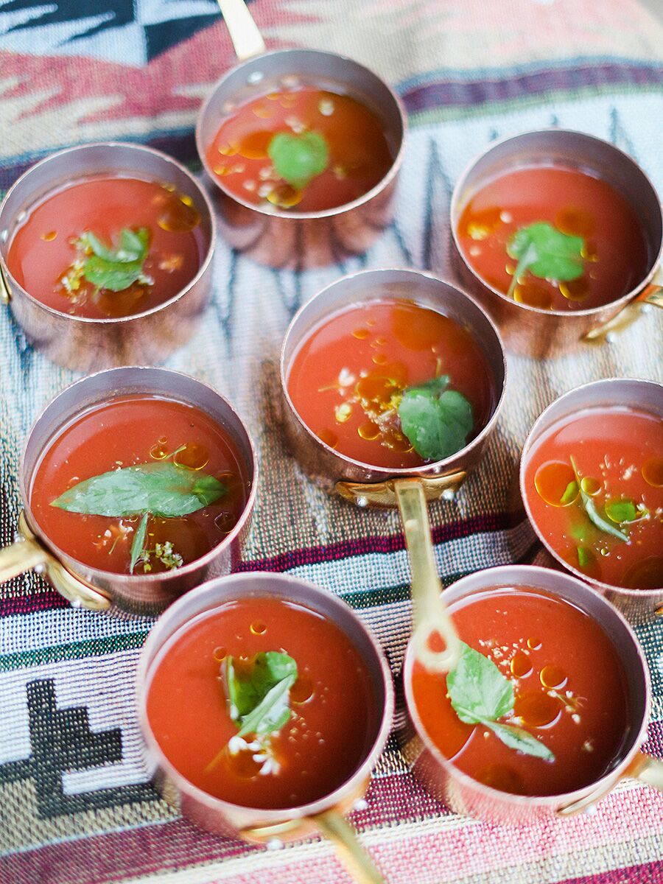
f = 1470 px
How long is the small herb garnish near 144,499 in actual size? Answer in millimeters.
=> I'd put the small herb garnish near 144,499 at 63 mm.
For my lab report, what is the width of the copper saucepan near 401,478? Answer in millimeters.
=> The copper saucepan near 401,478: about 76 mm.
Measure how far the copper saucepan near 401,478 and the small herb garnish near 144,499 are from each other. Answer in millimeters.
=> Roughly 92 mm.
